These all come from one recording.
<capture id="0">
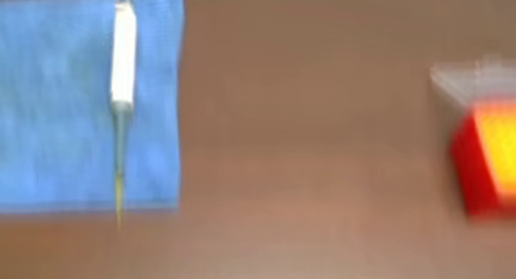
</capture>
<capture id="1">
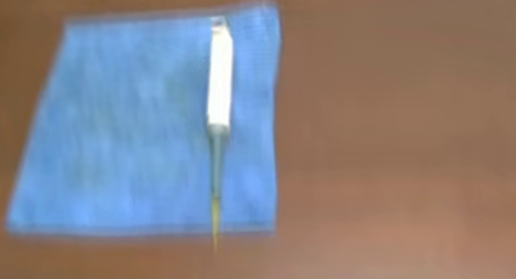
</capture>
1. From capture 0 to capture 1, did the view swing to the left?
Yes
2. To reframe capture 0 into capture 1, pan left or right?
Left
